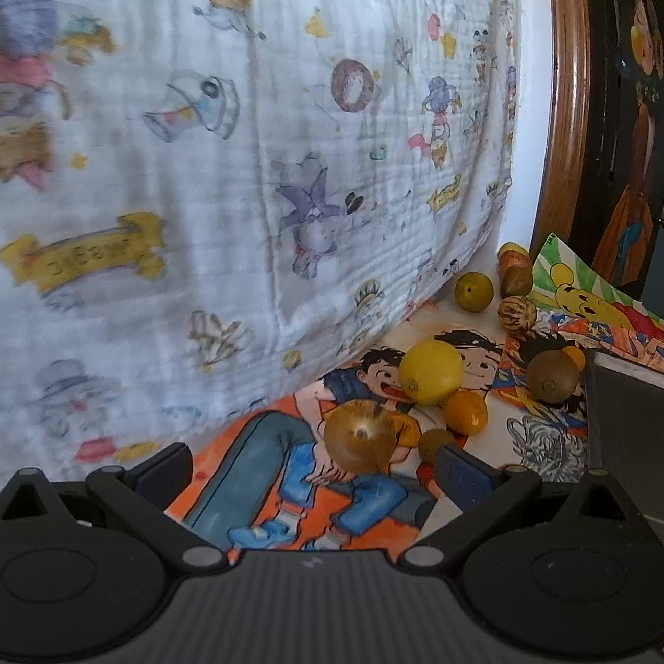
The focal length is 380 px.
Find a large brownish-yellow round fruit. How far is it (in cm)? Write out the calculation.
Location: (359, 432)
Endpoints: (360, 400), (360, 474)
Apparent span = 474 - 400 = 74 px
True span: about 5.0 cm
Depth = focal length * true span / apparent span = 380 * 5.0 / 74 = 25.7 cm
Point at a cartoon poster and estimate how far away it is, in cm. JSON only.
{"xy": [268, 485], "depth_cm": 23.7}
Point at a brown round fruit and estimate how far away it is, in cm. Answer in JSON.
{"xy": [552, 374], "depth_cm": 31.1}
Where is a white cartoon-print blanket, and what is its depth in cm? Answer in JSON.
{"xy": [163, 211], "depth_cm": 14.5}
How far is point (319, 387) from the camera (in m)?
0.325
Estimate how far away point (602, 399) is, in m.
0.331
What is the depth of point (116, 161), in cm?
12.0
